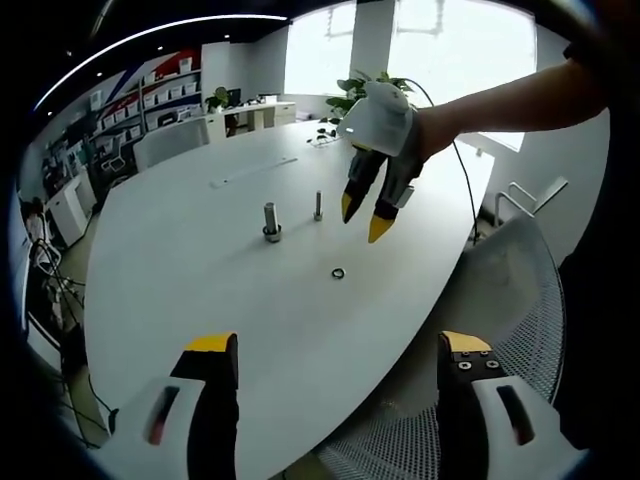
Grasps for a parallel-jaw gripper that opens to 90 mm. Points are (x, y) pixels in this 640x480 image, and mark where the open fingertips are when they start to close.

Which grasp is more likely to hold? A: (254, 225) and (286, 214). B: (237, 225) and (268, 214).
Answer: A

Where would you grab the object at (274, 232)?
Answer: [[256, 224], [285, 217]]

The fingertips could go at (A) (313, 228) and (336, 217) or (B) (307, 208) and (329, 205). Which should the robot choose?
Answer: B

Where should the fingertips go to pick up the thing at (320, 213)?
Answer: [[306, 207], [330, 205]]

